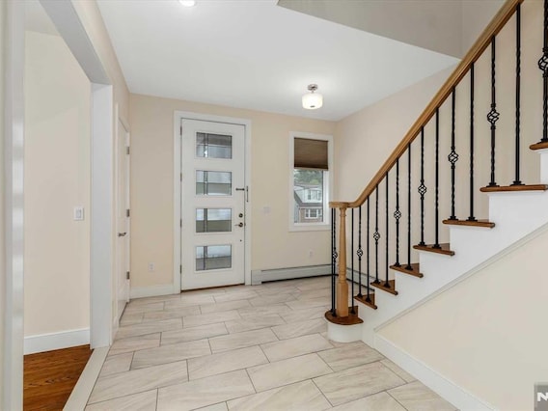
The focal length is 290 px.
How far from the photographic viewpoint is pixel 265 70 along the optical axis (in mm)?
3118

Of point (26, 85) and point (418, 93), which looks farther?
point (418, 93)

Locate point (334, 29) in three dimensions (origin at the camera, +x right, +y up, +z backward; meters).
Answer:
(0.51, 1.47, -2.38)

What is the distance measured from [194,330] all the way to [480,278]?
2448mm

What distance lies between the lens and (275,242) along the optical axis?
4.55 m

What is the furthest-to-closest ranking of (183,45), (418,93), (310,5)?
(418,93), (183,45), (310,5)

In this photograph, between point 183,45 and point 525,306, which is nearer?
point 525,306

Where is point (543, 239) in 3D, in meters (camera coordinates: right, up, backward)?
(1.30, -0.17, -1.33)

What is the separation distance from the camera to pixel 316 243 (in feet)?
15.8

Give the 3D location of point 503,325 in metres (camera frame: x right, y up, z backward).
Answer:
(1.24, -0.65, -1.50)

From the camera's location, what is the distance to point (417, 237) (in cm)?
334

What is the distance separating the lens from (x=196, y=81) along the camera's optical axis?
11.2 feet

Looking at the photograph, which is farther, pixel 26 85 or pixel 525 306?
pixel 26 85

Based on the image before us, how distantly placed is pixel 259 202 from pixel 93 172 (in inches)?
92.9

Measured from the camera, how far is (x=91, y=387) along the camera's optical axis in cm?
198

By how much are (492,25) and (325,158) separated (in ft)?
11.0

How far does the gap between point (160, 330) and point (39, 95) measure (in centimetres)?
233

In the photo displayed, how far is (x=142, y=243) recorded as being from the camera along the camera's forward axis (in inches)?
150

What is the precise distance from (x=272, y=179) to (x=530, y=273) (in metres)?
3.48

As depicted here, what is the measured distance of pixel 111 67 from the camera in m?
2.64

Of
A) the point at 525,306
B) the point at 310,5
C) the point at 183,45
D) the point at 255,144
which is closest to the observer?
the point at 525,306

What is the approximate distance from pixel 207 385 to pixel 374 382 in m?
1.15

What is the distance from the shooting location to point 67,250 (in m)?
2.56
